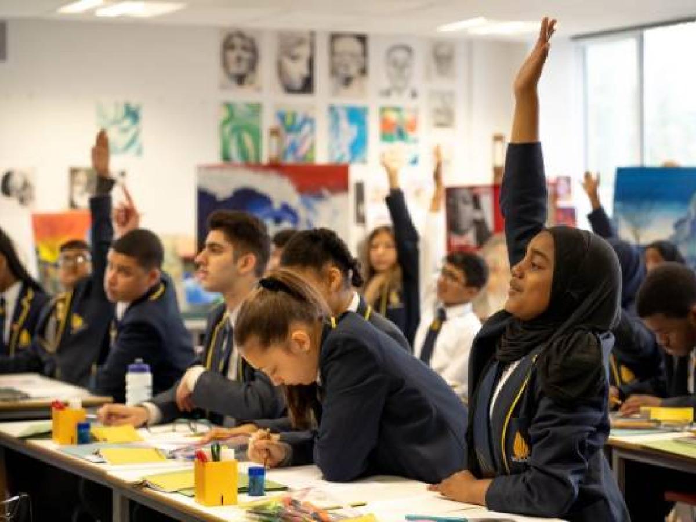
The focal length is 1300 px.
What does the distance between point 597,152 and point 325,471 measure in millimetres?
7728

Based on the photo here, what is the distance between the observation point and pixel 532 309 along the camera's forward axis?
11.0 feet

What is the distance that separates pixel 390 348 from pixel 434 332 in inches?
129

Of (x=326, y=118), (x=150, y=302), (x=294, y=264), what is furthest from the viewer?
(x=326, y=118)

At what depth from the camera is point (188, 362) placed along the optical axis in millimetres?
6023

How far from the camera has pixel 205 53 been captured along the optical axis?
10.3 metres

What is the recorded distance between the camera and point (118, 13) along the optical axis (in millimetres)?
8617

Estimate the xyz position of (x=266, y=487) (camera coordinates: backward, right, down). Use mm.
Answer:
(-3879, -243, 675)

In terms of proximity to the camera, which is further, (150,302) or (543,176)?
(150,302)

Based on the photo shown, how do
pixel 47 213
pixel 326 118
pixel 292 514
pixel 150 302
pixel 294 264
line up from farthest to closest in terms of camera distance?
pixel 326 118 → pixel 47 213 → pixel 150 302 → pixel 294 264 → pixel 292 514

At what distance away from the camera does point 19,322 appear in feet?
25.6

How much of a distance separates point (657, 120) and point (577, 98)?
1.03 metres

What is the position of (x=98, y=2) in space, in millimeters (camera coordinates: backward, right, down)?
(-8094, -1550, -1611)

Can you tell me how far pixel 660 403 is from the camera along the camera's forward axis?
217 inches

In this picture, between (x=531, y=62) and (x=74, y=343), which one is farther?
(x=74, y=343)

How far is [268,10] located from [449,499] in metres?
5.40

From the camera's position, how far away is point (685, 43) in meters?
10.0

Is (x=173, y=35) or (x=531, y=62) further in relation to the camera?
(x=173, y=35)

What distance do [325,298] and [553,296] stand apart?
1.33 meters

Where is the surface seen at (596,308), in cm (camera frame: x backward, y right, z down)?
(-330, 63, 12)

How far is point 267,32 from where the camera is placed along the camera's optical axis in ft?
34.6

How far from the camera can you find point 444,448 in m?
3.94

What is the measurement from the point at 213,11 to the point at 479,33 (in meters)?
2.16
